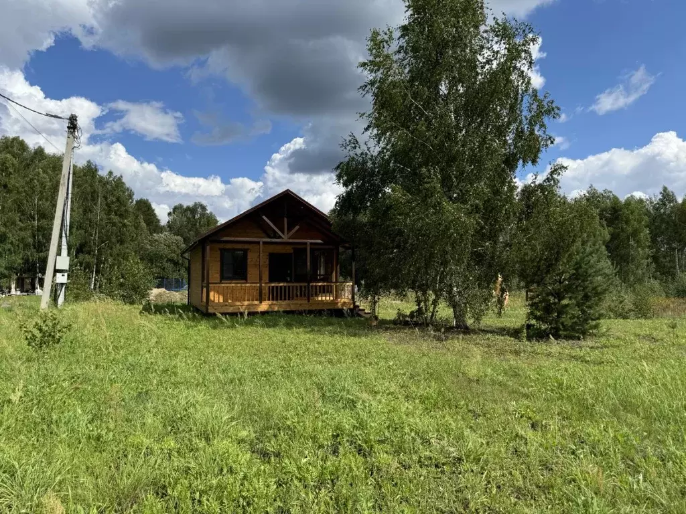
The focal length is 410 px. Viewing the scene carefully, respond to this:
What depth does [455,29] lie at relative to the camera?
38.6 ft

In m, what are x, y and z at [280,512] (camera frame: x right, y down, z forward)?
(-0.44, 1.79, 2.84)

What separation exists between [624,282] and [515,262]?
26.6 m

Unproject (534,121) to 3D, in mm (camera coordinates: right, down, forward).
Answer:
(5587, -3963, 11852)

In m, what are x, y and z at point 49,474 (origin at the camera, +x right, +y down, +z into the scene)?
(-2.14, 1.59, 2.96)

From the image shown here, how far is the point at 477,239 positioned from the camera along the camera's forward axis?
11.7m

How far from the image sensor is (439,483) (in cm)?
320

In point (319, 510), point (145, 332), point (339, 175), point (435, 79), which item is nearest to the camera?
point (319, 510)

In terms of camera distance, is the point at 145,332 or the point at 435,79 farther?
the point at 435,79

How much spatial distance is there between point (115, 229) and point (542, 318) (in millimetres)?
32632

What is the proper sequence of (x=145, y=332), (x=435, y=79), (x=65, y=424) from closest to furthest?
1. (x=65, y=424)
2. (x=145, y=332)
3. (x=435, y=79)

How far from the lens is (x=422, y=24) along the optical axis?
12.3m

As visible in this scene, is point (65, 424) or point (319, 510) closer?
point (319, 510)

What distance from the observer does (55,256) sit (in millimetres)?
13164

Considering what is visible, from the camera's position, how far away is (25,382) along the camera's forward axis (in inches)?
190

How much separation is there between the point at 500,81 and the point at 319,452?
11.3 m

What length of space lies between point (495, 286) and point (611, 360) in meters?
4.96

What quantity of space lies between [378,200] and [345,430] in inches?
395

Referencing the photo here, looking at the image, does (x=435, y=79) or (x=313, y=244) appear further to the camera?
(x=313, y=244)

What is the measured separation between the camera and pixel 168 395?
4797 mm

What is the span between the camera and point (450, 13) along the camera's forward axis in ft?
38.6

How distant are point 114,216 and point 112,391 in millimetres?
32561

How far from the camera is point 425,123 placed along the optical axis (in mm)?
11570
